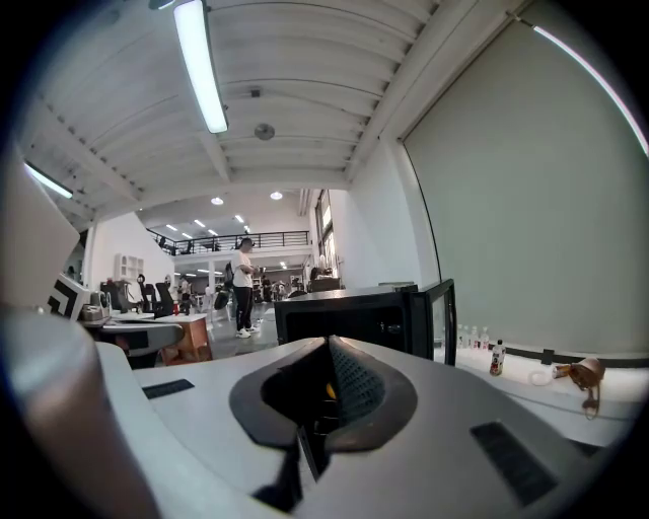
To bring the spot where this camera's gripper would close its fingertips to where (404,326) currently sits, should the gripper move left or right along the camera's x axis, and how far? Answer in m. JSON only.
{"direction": "right", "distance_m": 0.210}

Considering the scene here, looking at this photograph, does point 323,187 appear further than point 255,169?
Yes

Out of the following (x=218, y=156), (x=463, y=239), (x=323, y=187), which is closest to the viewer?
(x=463, y=239)

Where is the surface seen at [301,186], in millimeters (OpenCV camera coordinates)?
(-450, -1318, 2533)

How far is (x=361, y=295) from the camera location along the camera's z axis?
40.2 cm

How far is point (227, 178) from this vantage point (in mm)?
2002

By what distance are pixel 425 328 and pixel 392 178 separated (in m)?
1.749

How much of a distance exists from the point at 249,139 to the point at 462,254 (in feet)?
9.188

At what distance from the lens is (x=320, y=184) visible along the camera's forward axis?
257.7cm

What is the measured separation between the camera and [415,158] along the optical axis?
1441 millimetres

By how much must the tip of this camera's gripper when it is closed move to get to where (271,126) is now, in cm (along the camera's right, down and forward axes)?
(-55.6, -140.8, 109.3)

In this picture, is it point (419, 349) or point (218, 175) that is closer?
point (419, 349)

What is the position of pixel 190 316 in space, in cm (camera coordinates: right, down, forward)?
(-199.1, 82.1, 171.0)

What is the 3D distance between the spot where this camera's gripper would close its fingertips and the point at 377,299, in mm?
320

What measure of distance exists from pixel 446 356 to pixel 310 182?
2777mm

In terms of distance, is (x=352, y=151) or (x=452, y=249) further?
(x=352, y=151)

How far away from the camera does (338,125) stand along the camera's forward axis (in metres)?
1.674

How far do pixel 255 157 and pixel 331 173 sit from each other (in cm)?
134.5

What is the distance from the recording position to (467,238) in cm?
100.8

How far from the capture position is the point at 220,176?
2.078 metres

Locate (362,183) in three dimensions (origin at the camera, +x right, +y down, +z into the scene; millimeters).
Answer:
(566, -1224, 2269)

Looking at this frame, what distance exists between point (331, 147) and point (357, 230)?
143.3 cm

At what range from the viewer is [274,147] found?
189.8 cm

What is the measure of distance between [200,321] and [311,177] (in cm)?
290.9

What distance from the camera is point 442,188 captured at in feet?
3.884

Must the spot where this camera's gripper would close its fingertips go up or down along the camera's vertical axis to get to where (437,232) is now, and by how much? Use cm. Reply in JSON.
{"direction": "up", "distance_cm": 32.8}

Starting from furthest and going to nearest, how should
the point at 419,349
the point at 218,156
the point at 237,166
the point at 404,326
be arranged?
the point at 237,166 → the point at 218,156 → the point at 404,326 → the point at 419,349
